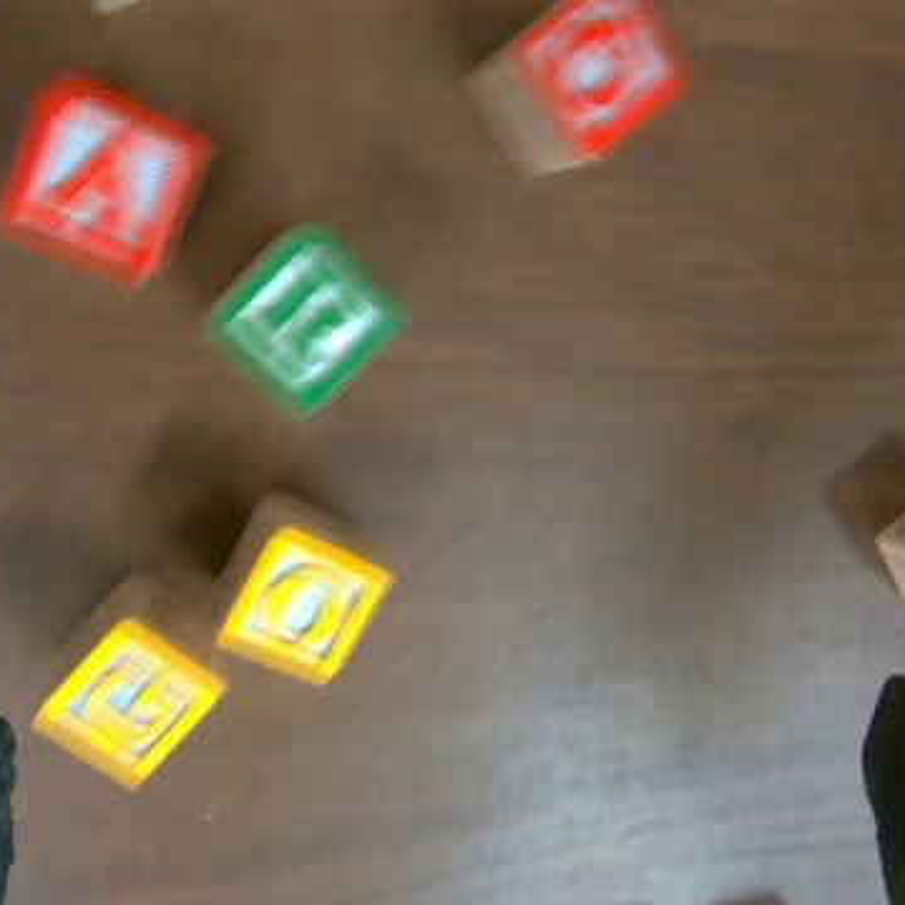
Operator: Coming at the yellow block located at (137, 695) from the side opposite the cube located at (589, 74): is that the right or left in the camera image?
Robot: left
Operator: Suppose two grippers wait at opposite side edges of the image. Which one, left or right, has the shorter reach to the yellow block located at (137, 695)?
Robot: left
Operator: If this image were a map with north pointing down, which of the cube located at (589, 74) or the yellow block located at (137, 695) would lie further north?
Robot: the yellow block
